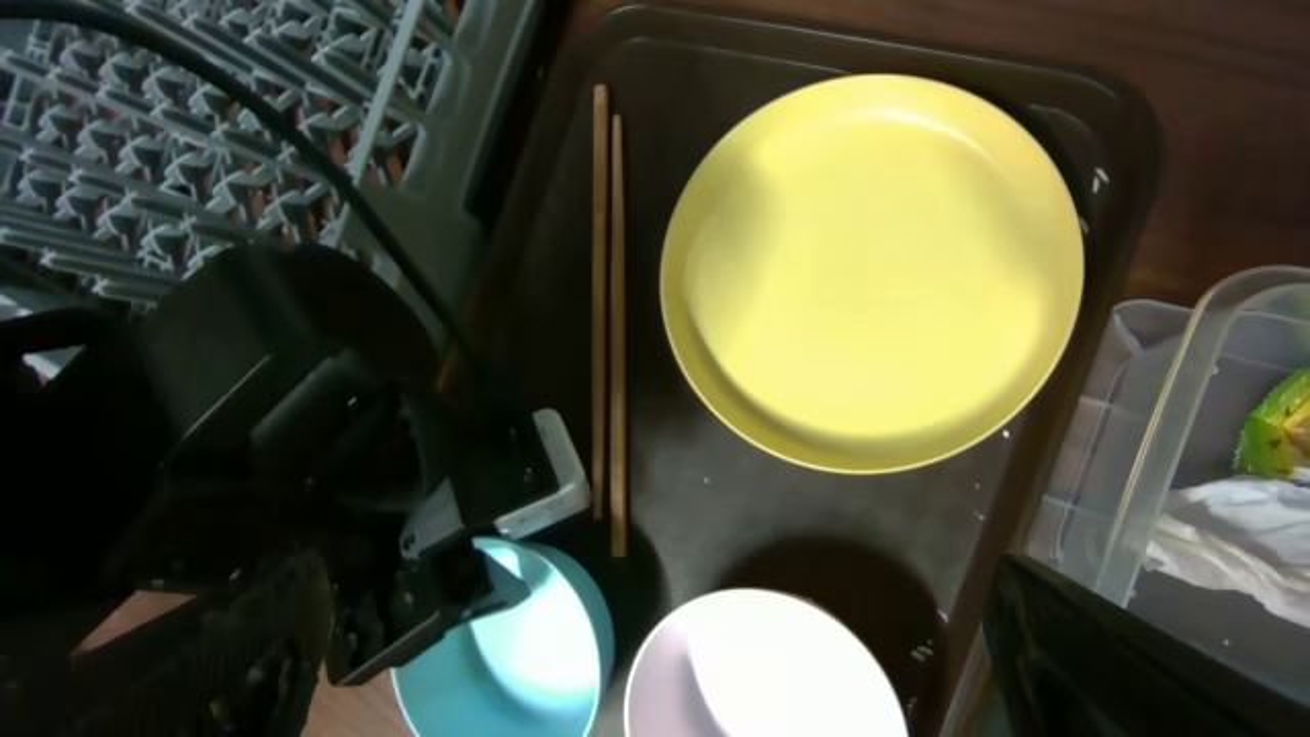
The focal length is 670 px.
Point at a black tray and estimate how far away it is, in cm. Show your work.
Position in the image: (875, 543)
Endpoints: (496, 343), (1059, 441)
Span in the image = sqrt((1059 - 496)^2 + (441 - 343)^2) = 571 px
Real span: about 28.9 cm
Distance = focal length * real span / span in the image = 670 * 28.9 / 571 = 33.9 cm
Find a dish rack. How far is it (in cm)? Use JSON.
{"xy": [152, 177], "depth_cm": 47.6}
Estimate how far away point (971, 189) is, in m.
0.306
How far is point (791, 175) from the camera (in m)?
0.336
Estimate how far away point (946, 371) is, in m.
0.305
